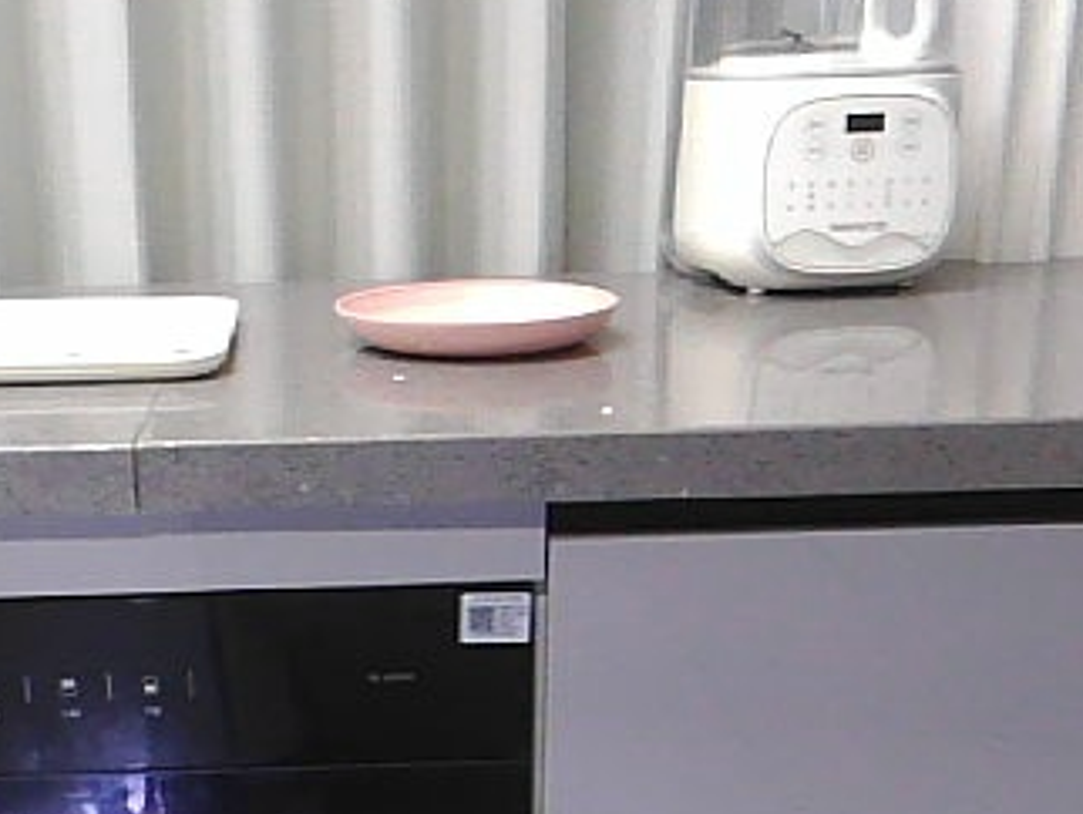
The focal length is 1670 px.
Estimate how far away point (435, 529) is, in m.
0.931
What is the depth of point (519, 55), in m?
1.459
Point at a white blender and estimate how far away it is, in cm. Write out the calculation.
Location: (822, 85)
Edge pixels: (687, 80), (956, 80)
Size in the image = 956 − 687 = 269 px
Physical size ≈ 20.1 cm
Depth = focal length × physical size ÷ size in the image = 1670 × 20.1 ÷ 269 = 124.8 cm
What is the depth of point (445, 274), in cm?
154.2
